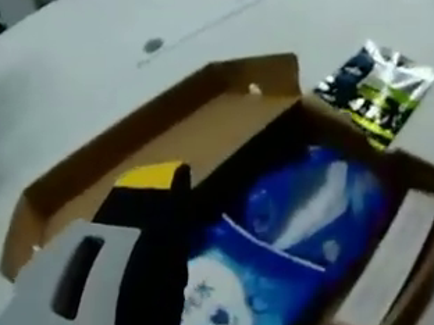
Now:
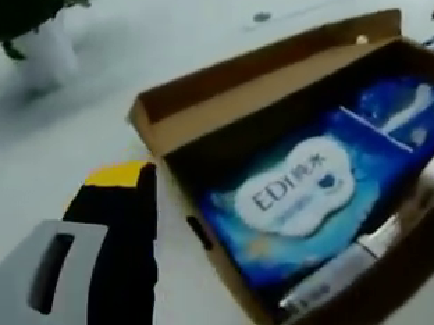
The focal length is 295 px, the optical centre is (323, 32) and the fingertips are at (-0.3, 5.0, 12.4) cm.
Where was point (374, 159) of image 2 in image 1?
[275, 283]
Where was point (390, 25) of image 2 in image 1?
[285, 78]
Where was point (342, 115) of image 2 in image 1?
[226, 228]
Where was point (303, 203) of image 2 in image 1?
out of view
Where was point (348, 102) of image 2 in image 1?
[233, 206]
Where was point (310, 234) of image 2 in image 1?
out of view
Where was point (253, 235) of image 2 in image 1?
out of view
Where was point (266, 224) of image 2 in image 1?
out of view
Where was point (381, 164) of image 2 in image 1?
[284, 290]
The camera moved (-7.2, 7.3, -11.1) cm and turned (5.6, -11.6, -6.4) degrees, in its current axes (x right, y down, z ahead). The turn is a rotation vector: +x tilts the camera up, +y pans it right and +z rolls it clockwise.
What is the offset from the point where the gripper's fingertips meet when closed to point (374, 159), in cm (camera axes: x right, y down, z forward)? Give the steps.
Match in image 1: (275, 283)
Lens distortion: too large to triangulate
Estimated depth ≈ 24.8 cm
Right of the camera ≈ 4.7 cm
Down from the camera ≈ 11.5 cm
Offset = (right, down, depth) − fingertips = (4.7, 11.5, 24.8) − (-0.3, 5.0, 12.4) = (5.0, 6.5, 12.4) cm
Is that point where the fingertips would close? no
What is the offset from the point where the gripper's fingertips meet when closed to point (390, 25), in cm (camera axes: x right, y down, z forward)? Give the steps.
Match in image 1: (285, 78)
Lens distortion: small
With the camera's turn undone = (285, 78) rotated by (-5.6, 11.6, 6.4) degrees = (338, 106)
Shift in y = 106 − 25 = 81 px
Pixels from centre = 106 − 32 = 74 px
Depth = (focal length × move down − pixels from centre × move ahead) ÷ shift = (295 × 7.3 − 74 × (-11.1)) ÷ 81 = (2153.5 − (-821.4)) ÷ 81 = 2974.9 ÷ 81 = 36.7 cm
Right of the camera ≈ 8.5 cm
Down from the camera ≈ -0.9 cm
Offset = (right, down, depth) − fingertips = (8.5, -0.9, 36.7) − (-0.3, 5.0, 12.4) = (8.8, -5.9, 24.3) cm
Is that point where the fingertips would close? no
